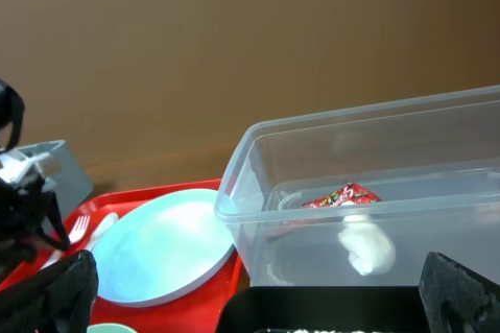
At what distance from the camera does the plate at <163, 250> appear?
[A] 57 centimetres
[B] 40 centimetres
B

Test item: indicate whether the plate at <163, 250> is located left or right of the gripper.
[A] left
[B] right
A

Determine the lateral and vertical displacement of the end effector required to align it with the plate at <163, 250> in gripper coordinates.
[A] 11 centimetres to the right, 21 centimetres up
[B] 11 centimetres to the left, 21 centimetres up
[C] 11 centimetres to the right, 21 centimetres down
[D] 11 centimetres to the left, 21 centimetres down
D

